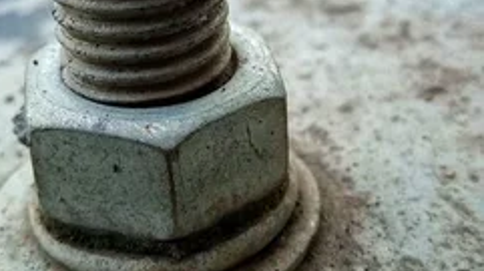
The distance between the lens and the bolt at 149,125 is 18.9 cm.
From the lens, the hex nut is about 18.8 cm away.
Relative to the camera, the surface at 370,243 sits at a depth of 20.4 cm.
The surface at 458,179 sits 21.4 cm from the camera.
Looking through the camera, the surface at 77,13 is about 19.1 cm away.
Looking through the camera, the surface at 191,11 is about 19.1 cm away.
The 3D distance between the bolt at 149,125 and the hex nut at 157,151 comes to 0.3 cm.
